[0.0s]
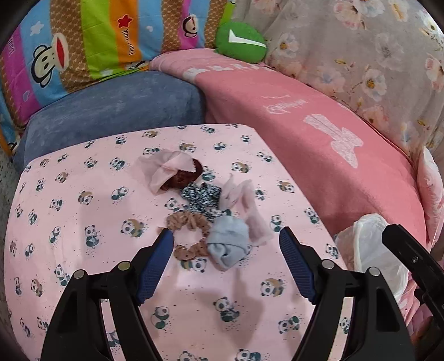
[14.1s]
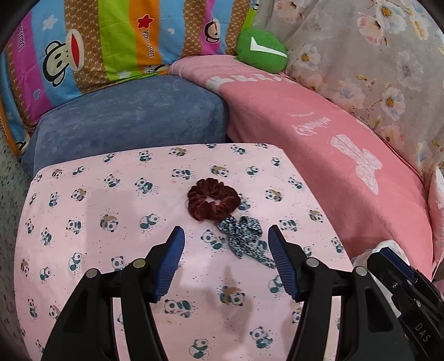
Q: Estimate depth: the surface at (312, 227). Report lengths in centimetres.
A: 29.1
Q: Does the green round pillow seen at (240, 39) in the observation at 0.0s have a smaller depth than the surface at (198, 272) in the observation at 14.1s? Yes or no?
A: No
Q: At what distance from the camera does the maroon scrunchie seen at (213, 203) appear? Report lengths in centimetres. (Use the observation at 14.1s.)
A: 25.9
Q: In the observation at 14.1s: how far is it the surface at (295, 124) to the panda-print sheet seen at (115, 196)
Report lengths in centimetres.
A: 48.3
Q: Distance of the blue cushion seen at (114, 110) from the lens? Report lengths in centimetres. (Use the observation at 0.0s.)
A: 43.3
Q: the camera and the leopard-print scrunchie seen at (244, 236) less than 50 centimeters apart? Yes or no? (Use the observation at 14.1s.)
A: Yes
